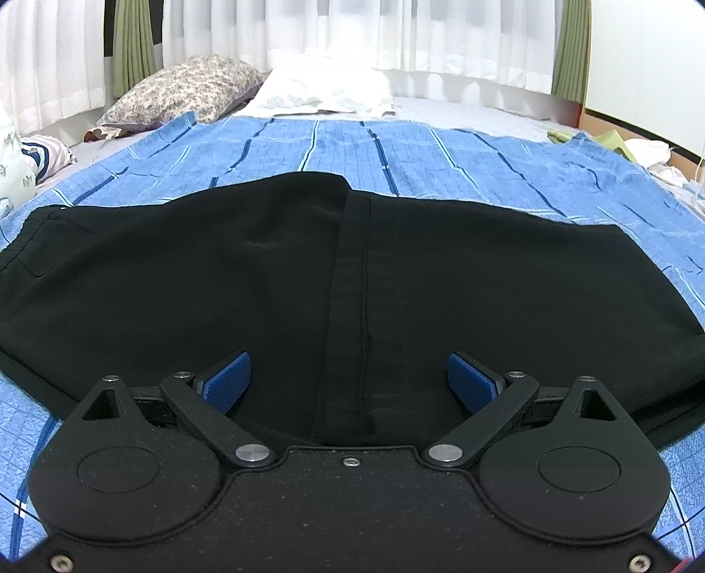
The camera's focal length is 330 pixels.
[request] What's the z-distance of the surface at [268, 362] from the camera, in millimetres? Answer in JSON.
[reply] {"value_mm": 144}
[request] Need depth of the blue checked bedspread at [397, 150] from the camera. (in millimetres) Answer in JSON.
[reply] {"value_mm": 445}
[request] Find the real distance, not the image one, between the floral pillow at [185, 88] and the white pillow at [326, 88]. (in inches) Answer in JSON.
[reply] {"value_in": 17.0}
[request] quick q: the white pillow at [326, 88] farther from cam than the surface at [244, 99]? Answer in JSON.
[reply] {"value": false}
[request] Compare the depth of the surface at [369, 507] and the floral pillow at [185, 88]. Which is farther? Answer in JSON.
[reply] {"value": "floral pillow at [185, 88]"}
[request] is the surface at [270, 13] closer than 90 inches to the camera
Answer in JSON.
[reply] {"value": true}
